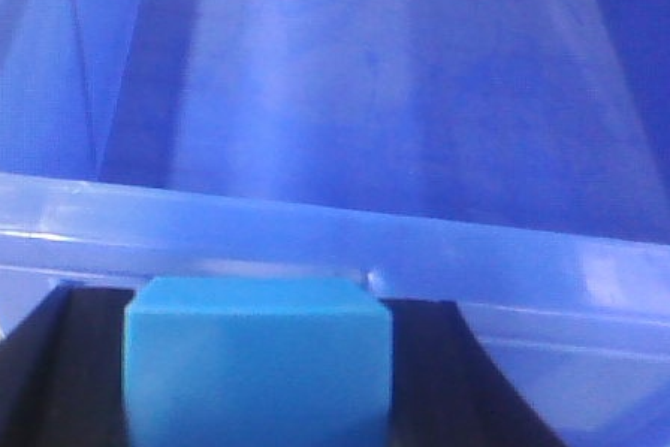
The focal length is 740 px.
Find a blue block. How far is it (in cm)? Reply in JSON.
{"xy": [259, 377], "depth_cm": 9.3}
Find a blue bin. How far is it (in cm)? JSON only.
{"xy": [412, 78], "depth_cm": 45.1}
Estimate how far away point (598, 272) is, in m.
0.178
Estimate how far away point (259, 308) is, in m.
0.092
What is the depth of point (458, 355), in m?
0.101
